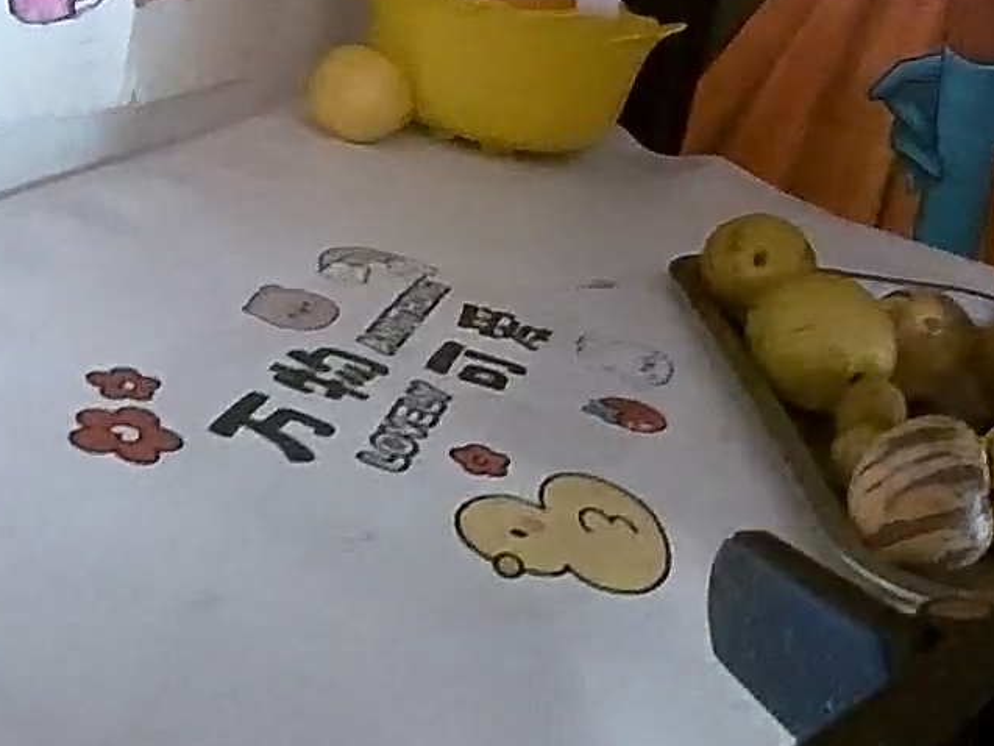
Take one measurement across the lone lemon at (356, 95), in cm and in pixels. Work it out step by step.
Real size ≈ 6.3 cm
Edges: (312, 73), (410, 122)
Size in pixels = √((410 − 312)² + (122 − 73)²) = 110 px
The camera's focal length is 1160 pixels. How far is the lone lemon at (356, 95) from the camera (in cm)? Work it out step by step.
Distance from the camera = focal length × real size / size in pixels = 1160 × 6.3 / 110 = 66.4 cm
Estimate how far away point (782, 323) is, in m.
0.413
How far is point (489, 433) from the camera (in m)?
0.359
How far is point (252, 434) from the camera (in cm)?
32.8
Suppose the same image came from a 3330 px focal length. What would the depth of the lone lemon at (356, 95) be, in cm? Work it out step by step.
Distance from the camera = focal length × real size / size in pixels = 3330 × 6.3 / 110 = 190.7 cm
